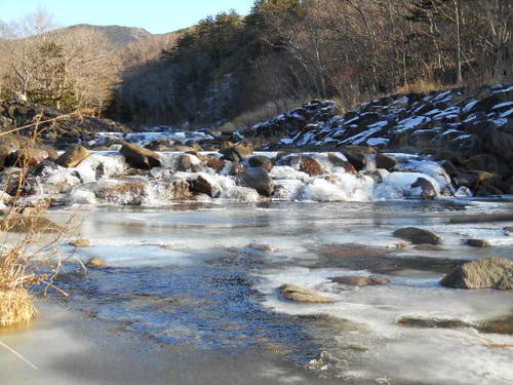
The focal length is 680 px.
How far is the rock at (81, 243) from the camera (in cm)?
970.0
